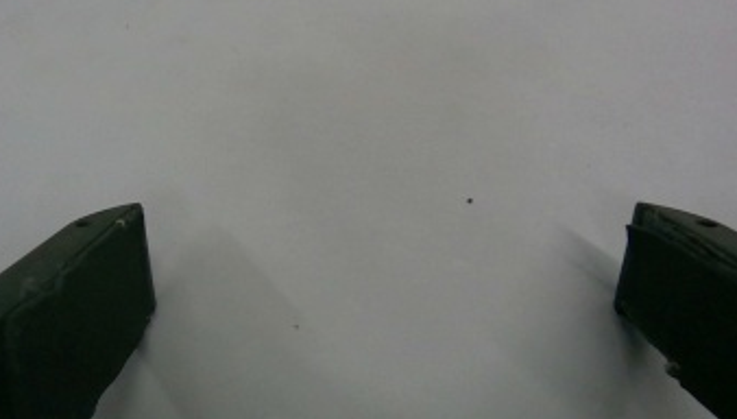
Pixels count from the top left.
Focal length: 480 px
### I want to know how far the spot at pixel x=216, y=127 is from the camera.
4.4 inches

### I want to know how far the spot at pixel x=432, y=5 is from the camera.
5.1 inches

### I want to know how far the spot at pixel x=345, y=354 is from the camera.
3.7 inches

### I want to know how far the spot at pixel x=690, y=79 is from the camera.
4.8 inches

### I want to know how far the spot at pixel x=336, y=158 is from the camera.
4.3 inches

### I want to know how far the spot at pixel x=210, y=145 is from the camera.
4.3 inches

